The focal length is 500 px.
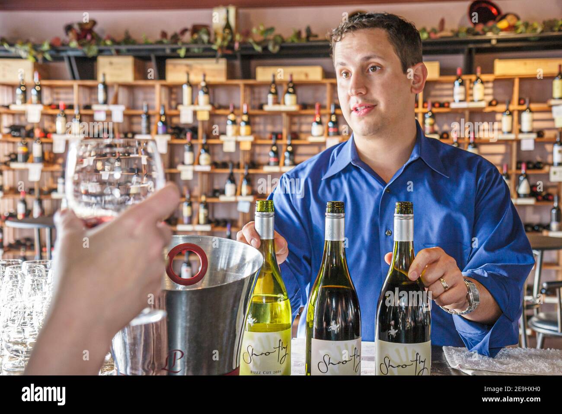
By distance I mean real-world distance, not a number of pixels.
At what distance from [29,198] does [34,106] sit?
3.69 feet

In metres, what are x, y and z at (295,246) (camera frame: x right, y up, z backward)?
(0.05, -0.12, -1.51)

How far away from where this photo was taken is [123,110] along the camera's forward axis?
17.3 feet

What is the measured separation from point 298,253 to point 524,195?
4.05m

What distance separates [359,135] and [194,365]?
1125 millimetres

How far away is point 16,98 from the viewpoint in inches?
222

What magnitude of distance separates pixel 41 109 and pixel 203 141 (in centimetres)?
176

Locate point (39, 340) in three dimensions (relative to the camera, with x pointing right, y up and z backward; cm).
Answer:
(-20, -11, -41)

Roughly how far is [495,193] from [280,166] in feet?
12.1

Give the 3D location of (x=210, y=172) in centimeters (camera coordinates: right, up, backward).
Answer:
(-77, 38, -548)

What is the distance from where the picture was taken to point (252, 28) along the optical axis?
206 inches

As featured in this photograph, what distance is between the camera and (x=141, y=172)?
0.50m

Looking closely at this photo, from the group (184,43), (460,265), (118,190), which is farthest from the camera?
(184,43)

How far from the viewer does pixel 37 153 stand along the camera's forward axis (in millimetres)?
5418

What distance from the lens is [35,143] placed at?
544 cm

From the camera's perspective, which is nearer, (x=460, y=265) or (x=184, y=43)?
(x=460, y=265)

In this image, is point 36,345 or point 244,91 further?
point 244,91

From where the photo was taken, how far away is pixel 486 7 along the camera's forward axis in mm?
4812

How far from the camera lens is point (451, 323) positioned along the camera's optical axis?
4.72 ft

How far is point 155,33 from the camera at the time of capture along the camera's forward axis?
18.0ft

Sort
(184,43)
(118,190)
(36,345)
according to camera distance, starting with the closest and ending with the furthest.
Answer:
(36,345), (118,190), (184,43)

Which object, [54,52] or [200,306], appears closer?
[200,306]
